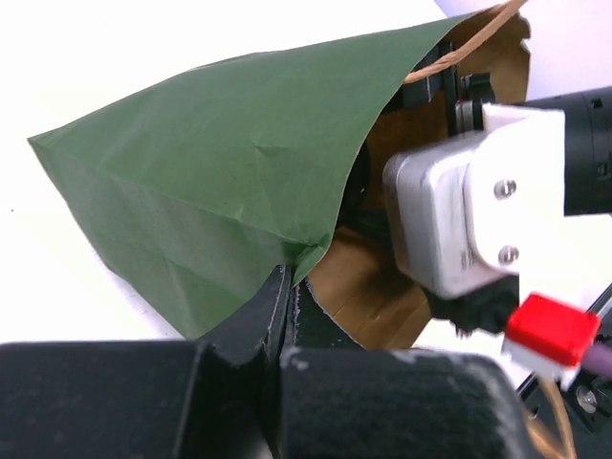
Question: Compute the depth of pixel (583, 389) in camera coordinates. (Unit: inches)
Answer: Approx. 17.7 in

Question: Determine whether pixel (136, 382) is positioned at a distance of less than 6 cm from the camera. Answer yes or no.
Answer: Yes

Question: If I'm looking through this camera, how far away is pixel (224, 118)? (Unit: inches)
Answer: Approx. 6.9 in

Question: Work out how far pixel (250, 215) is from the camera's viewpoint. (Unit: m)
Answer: Approx. 0.142 m

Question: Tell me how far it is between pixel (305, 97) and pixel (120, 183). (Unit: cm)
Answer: Approx. 12.2 cm

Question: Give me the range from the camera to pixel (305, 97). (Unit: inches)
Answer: Approx. 6.0 in

